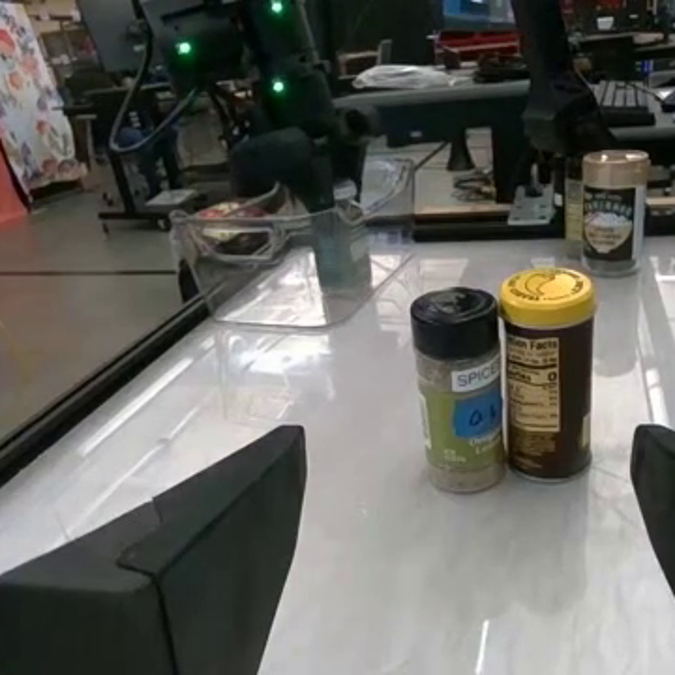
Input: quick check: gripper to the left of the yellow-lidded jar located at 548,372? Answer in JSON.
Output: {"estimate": true}
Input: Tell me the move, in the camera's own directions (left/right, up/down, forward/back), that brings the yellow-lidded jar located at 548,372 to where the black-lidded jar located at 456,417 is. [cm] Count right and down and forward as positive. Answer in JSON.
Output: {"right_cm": -4.6, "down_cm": 2.4, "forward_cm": 0.7}
